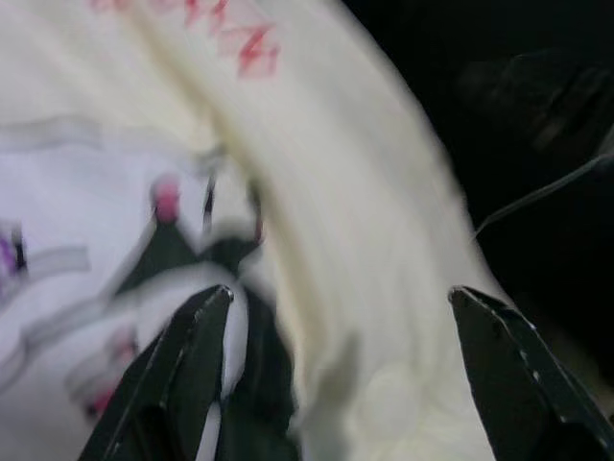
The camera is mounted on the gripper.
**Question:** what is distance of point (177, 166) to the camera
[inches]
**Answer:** 6.4in

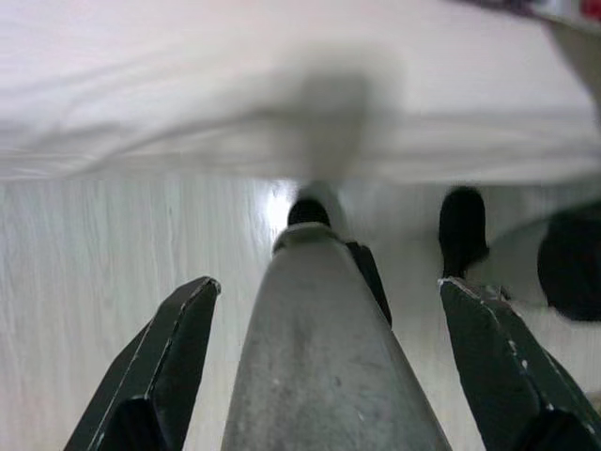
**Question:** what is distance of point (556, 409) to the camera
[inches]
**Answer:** 2.5in

